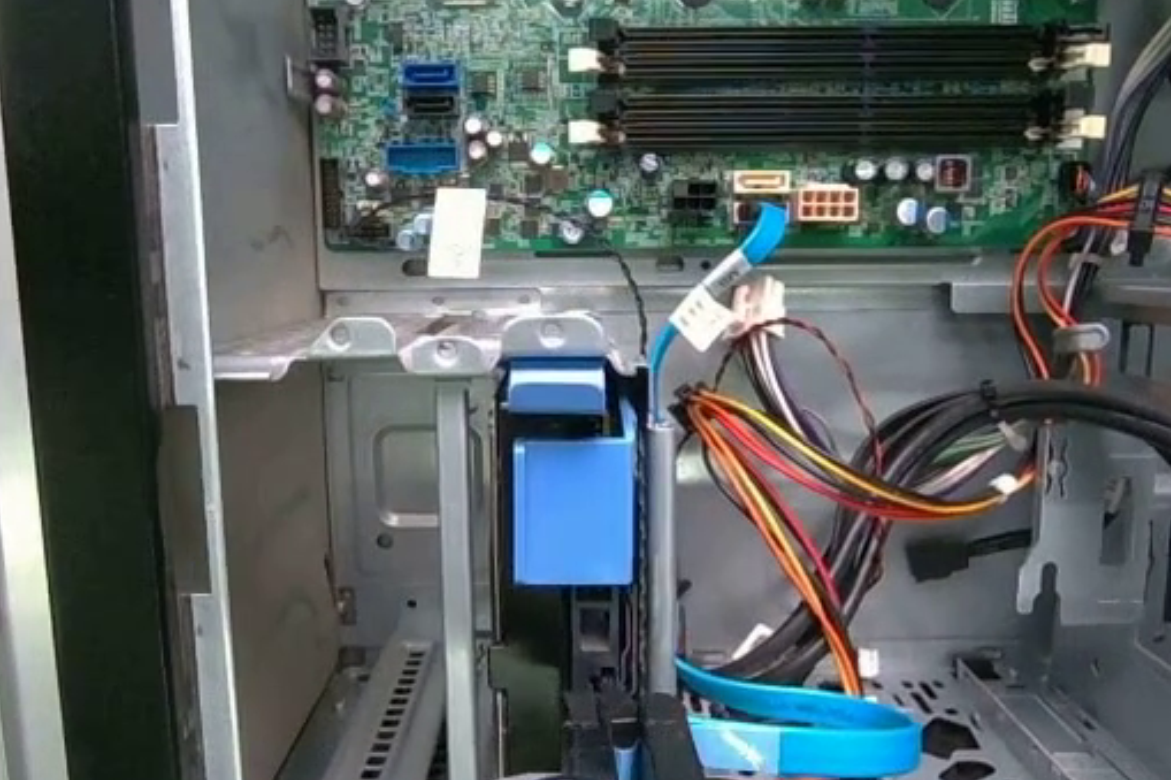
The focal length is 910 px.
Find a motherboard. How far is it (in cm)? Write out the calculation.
Pixel: (638, 28)
Edge pixels: (314, 35), (1100, 35)
Apparent size = 1100 - 314 = 786 px
Real size: about 24.3 cm
Depth = focal length * real size / apparent size = 910 * 24.3 / 786 = 28.1 cm
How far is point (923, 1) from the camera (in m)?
0.287
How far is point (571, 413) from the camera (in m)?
0.161
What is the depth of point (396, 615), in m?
0.332
